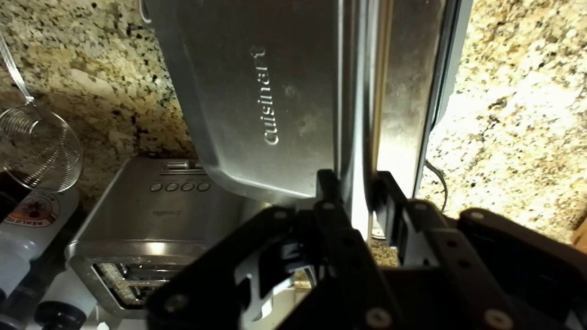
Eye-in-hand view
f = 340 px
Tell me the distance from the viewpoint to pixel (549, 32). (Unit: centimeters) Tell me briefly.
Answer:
Roughly 42.1 centimetres from the viewpoint.
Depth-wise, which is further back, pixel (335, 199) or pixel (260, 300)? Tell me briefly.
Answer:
Looks like pixel (335, 199).
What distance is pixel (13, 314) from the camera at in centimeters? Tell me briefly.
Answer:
It's 48.7 centimetres away.
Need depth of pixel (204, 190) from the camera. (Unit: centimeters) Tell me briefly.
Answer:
About 47.7 centimetres from the camera.
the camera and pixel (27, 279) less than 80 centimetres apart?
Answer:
Yes
